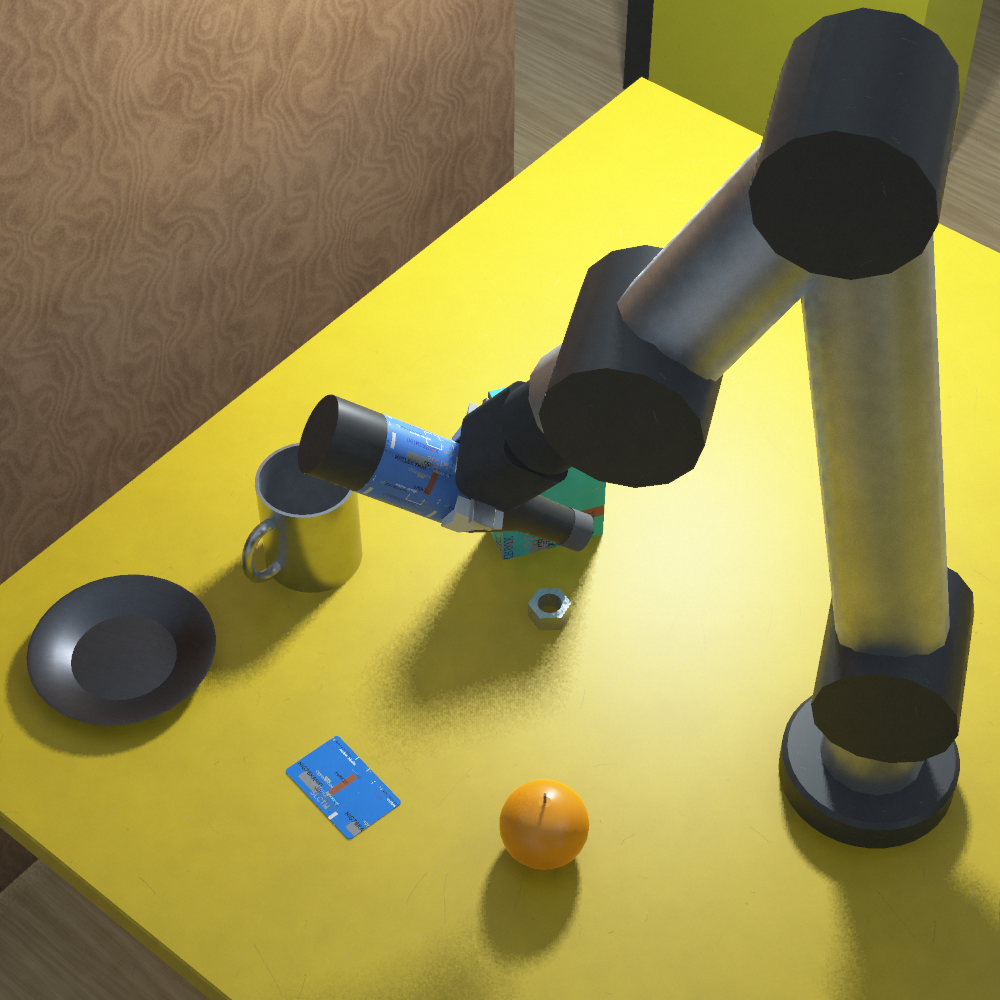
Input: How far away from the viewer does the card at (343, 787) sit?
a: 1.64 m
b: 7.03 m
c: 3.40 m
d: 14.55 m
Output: a: 1.64 m
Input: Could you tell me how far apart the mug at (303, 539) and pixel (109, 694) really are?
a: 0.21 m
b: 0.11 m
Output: a: 0.21 m
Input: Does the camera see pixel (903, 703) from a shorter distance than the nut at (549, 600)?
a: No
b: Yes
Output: b: Yes
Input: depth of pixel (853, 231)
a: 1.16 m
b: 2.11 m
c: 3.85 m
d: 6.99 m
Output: a: 1.16 m
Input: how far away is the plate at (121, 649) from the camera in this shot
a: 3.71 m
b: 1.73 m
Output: b: 1.73 m
